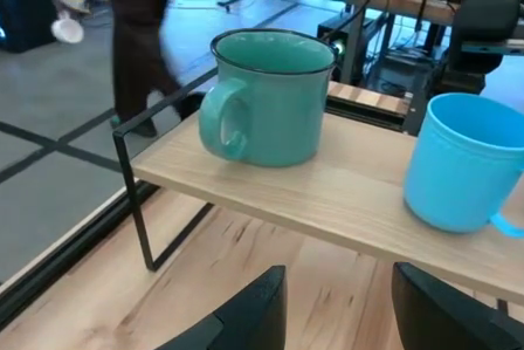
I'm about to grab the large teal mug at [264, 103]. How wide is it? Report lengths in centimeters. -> 9.7 centimeters
